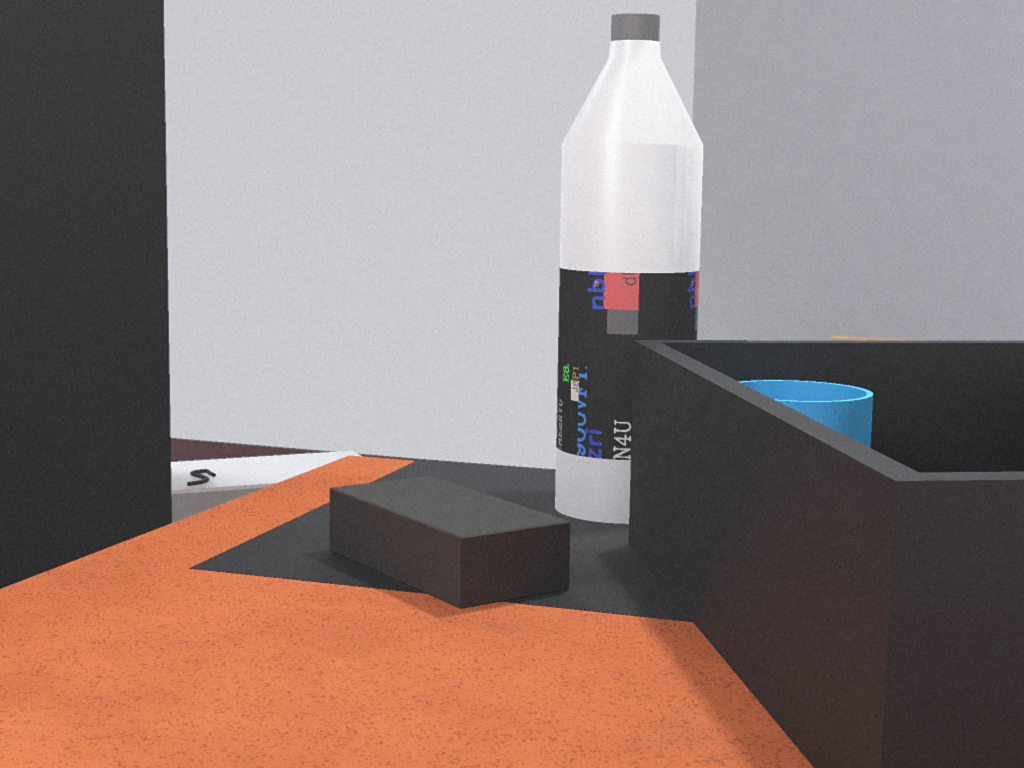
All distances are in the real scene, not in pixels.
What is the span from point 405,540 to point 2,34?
1.530ft

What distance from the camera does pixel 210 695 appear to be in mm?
622

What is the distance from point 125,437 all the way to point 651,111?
19.47 inches

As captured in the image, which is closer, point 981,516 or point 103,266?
point 981,516

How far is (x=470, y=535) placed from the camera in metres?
0.747

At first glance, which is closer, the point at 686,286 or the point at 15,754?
the point at 15,754

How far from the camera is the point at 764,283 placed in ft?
17.971

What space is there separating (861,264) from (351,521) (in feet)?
14.194

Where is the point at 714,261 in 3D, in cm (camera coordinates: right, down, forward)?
(77.2, -46.7, 578.2)

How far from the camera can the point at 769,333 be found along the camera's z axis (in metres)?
5.462

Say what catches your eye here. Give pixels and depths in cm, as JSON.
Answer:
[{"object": "box", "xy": [450, 540], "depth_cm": 75.1}]

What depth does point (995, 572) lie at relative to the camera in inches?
19.06

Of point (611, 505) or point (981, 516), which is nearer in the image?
point (981, 516)

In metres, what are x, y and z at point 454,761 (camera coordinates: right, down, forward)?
(-0.021, 0.139, 0.556)

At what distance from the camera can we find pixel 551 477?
107.6 cm

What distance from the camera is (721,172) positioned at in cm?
571.0

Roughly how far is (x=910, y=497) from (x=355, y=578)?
39.2 centimetres

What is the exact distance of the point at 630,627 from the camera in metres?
0.724
